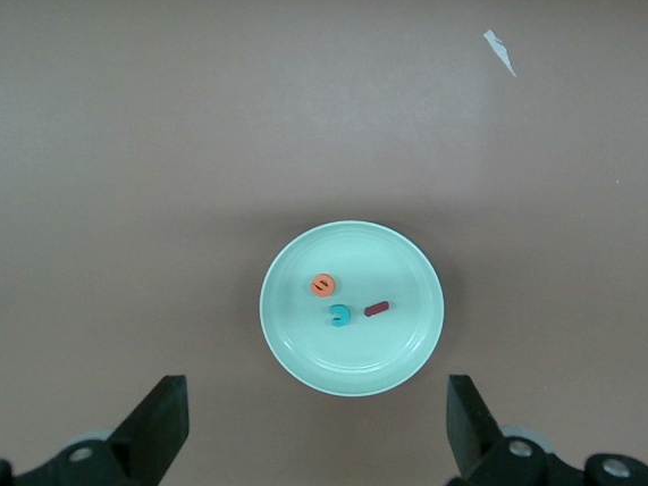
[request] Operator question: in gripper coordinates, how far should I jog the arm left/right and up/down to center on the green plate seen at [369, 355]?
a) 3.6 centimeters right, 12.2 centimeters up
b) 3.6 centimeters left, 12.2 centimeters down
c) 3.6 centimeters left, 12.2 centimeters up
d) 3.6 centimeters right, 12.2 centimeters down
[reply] d) 3.6 centimeters right, 12.2 centimeters down
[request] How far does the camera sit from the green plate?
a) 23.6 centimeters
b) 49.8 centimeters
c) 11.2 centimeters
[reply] b) 49.8 centimeters
